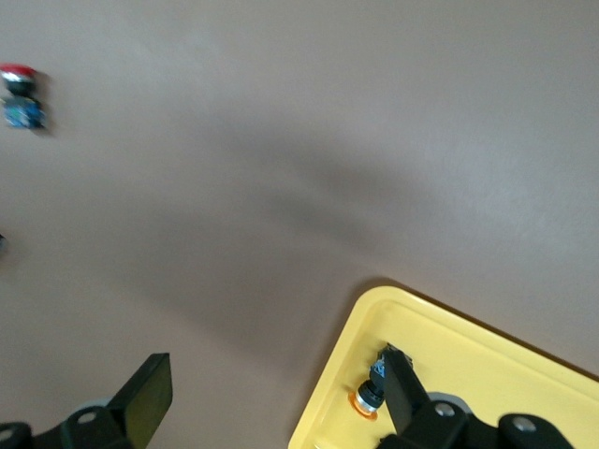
* **the surface at [123, 79]–the surface at [94, 423] distance:** 46 centimetres
* **the surface at [21, 397]–the surface at [184, 386] distance:** 32 centimetres
* **the surface at [460, 64]–the surface at [286, 21] distance:** 19 centimetres
* **nearer item, the surface at [286, 21] vs the surface at [94, 423]:** The surface at [94, 423]
